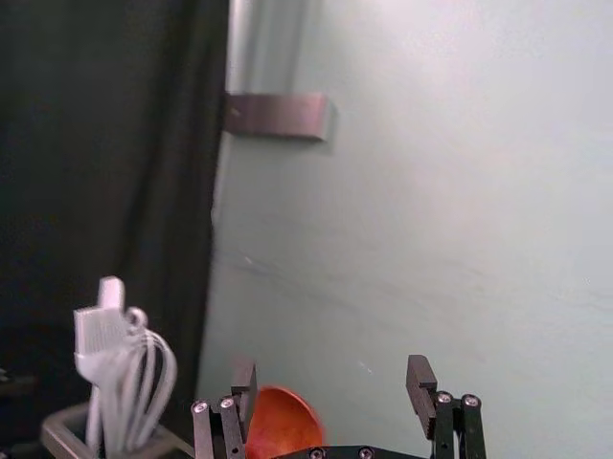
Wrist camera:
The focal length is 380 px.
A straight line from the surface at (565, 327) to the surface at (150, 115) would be 87.0 cm long.
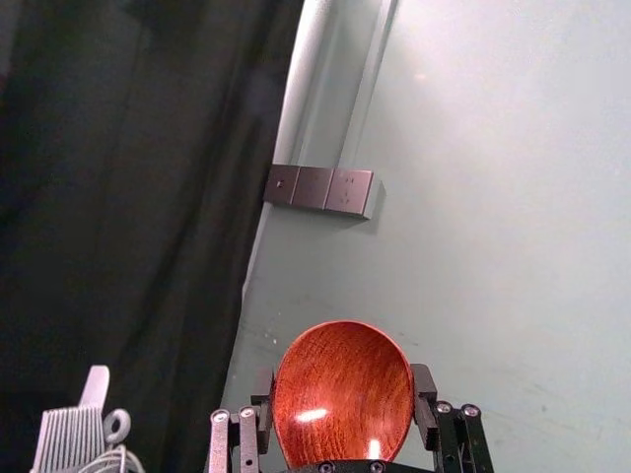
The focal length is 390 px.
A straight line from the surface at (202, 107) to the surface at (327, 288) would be 45.1 cm long.
